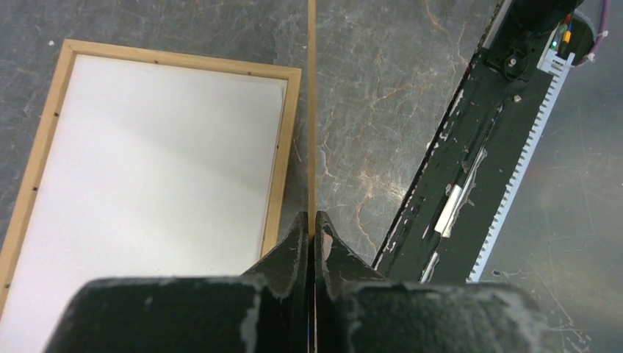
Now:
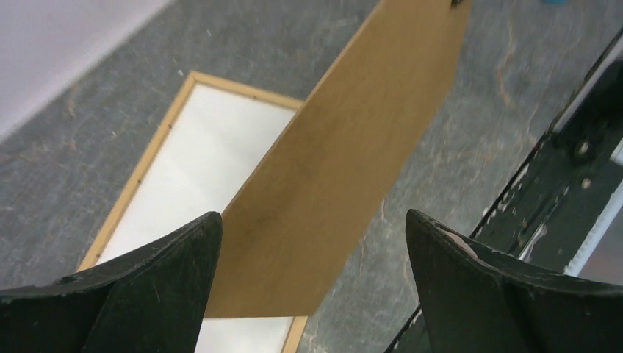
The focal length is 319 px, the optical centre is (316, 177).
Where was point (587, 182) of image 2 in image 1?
[518, 97]
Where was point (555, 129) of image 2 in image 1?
[483, 46]
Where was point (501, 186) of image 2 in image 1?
[440, 116]
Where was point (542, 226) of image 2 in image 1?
[482, 149]
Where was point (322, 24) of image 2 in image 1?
out of view
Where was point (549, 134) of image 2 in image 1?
[479, 52]
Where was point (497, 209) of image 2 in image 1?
[438, 141]
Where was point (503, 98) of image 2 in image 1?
[430, 20]
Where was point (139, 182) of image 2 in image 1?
[35, 189]
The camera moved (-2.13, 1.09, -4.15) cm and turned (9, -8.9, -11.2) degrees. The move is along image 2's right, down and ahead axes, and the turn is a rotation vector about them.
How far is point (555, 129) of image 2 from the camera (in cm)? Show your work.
In image 1: (483, 46)
Lens distortion: small
With the camera's turn undone = (483, 46) rotated by (-9, 8.9, 11.2) degrees = (562, 132)
Shift in x = 562 - 555 = 7 px, too small to triangulate
Depth: about 48.8 cm
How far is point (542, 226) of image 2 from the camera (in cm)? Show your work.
In image 1: (482, 149)
Lens distortion: small
With the camera's turn undone = (482, 149) rotated by (-9, 8.9, 11.2) degrees = (550, 240)
Shift in y = 240 - 226 = 14 px
Pixels from centre = 240 - 177 = 63 px
Depth = (focal length * move down - pixels from centre * move ahead) / shift = (319 * 1.09 - 63 * (-4.15)) / 14 = (347.71 - (-261.45)) / 14 = 609.16 / 14 = 43.5 cm
